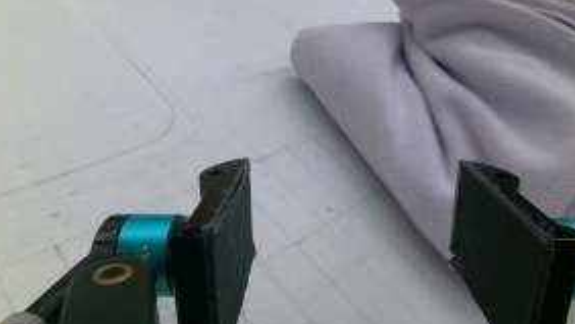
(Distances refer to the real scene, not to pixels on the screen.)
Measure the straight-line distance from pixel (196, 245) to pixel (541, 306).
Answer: About 5.7cm, straight-line.
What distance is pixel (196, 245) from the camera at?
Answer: Approximately 7.3cm.
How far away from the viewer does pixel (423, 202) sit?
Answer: About 19.8cm.
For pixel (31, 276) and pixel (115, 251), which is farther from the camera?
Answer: That would be pixel (31, 276).
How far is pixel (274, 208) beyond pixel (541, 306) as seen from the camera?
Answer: About 13.1cm further away.
